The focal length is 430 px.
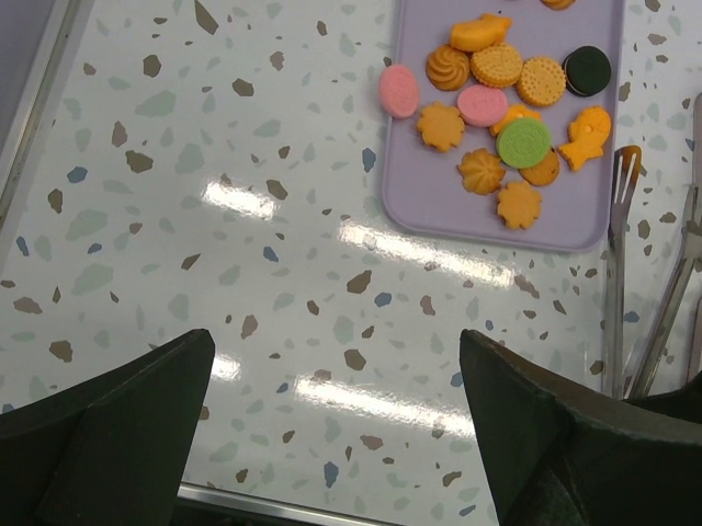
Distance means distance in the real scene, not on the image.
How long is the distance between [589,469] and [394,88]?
1.134ft

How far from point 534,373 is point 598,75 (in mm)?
410

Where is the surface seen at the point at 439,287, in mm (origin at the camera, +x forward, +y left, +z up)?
(384, -73, -19)

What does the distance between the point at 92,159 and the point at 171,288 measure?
12.2 centimetres

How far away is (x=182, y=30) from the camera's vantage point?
357 mm

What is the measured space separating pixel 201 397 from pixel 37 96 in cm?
34.9

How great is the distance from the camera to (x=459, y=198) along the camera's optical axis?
0.387 m

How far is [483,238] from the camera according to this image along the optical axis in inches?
14.91

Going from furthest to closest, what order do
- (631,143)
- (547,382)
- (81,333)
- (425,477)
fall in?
(631,143) → (425,477) → (81,333) → (547,382)

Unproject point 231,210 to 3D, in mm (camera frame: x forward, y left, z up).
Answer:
(358, 106, 47)

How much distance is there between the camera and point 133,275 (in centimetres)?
34.3

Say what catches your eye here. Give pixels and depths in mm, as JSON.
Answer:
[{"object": "cookies", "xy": [499, 104], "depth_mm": 377}]

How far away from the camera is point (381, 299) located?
375mm

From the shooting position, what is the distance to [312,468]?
0.360 metres

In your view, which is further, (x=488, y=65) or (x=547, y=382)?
(x=488, y=65)

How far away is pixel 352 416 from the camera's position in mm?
367

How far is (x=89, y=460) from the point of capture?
0.257 ft

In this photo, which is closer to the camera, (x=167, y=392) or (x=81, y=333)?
(x=167, y=392)
